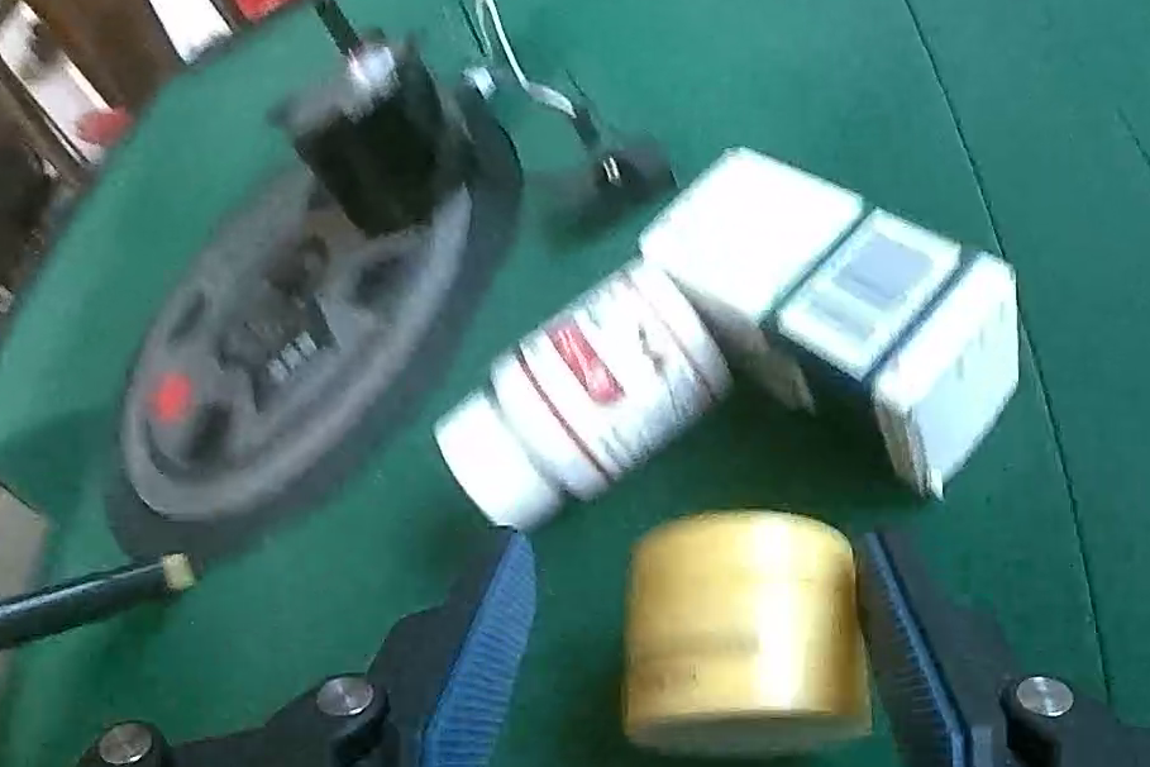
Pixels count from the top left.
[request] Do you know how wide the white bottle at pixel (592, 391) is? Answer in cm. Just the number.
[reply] 3.5
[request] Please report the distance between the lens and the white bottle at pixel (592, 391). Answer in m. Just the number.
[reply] 0.155
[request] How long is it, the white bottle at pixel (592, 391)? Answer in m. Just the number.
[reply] 0.060
